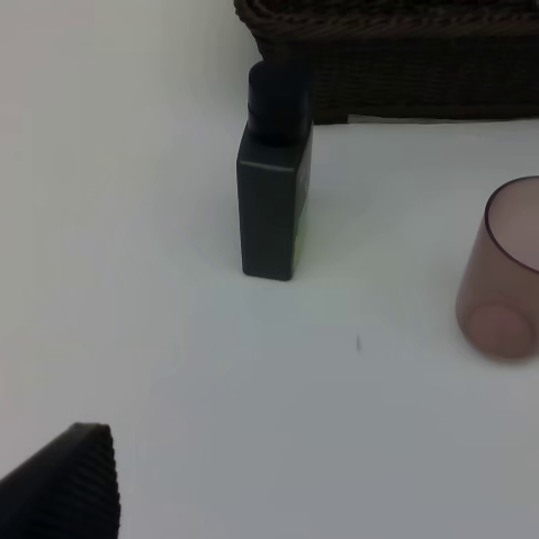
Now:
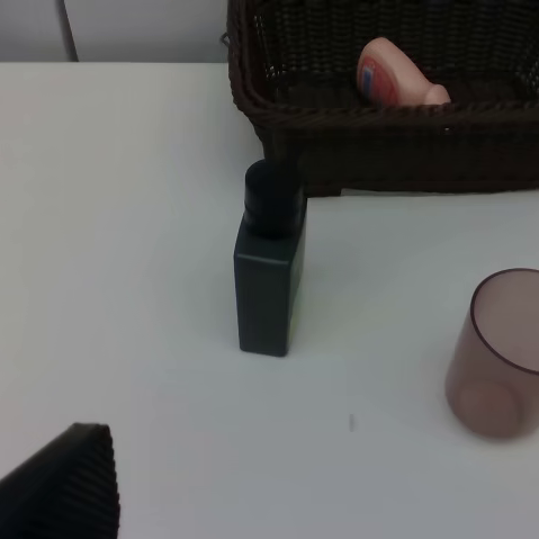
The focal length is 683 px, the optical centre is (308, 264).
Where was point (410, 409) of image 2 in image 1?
[419, 331]
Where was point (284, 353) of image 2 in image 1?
[289, 277]
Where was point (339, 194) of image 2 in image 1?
[345, 121]
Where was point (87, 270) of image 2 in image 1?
[84, 194]
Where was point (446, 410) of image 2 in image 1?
[457, 332]
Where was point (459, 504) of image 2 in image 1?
[471, 423]
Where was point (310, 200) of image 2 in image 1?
[315, 127]
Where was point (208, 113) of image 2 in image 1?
[209, 40]
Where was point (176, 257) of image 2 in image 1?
[176, 182]
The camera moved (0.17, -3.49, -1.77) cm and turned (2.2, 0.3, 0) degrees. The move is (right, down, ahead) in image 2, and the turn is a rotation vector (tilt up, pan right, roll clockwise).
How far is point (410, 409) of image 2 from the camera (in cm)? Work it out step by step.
In image 1: (419, 331)
Lens distortion: small
With the camera's turn undone = (419, 331) rotated by (-2.2, -0.3, 0) degrees = (416, 358)
Parallax in y = 358 - 409 = -51 px
Pixels from centre = 358 - 264 = 94 px
Depth = (focal length * move down - pixels from centre * move ahead) / parallax = (683 * (-3.49) - 94 * (-1.77)) / (-51) = (-2383.67 - (-166.38)) / (-51) = -2217.29 / (-51) = 43.5 cm
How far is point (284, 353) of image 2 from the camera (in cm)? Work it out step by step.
In image 1: (289, 277)
Lens distortion: small
With the camera's turn undone = (289, 277) rotated by (-2.2, -0.3, 0) degrees = (285, 303)
Parallax in y = 303 - 353 = -50 px
Pixels from centre = 303 - 264 = 39 px
Depth = (focal length * move down - pixels from centre * move ahead) / parallax = (683 * (-3.49) - 39 * (-1.77)) / (-50) = (-2383.67 - (-69.03)) / (-50) = -2314.64 / (-50) = 46.3 cm
